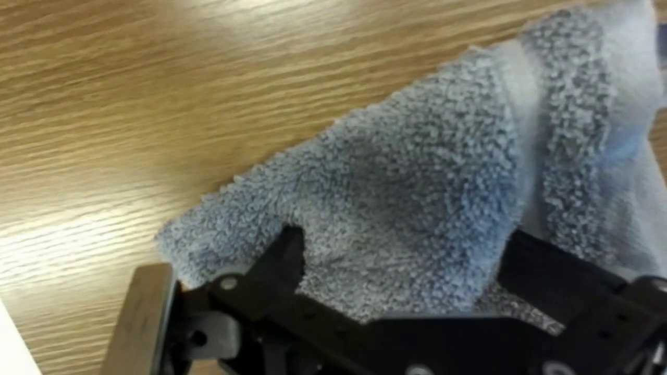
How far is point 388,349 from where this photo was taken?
0.247ft

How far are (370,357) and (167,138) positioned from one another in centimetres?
12.0

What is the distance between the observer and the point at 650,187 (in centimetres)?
13.5

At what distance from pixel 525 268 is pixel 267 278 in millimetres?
78

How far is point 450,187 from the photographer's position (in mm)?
138

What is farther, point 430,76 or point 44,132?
point 44,132

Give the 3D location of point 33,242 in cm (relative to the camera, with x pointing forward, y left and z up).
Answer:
(17.5, 13.8, -2.4)

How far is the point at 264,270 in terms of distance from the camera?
0.382 ft

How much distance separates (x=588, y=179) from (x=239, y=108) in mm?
129

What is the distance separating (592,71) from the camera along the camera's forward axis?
0.409 feet

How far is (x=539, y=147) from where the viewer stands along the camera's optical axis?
13.4 cm

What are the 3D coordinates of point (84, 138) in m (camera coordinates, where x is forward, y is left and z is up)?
(0.157, 0.103, 0.021)

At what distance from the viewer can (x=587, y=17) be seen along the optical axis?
0.408 feet

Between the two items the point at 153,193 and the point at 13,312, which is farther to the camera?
the point at 13,312

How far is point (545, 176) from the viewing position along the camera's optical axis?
0.137 m

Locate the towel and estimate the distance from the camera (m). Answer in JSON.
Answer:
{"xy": [385, 172], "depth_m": 0.142}

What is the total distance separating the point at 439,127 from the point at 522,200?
4.1 cm

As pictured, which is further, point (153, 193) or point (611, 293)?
point (153, 193)
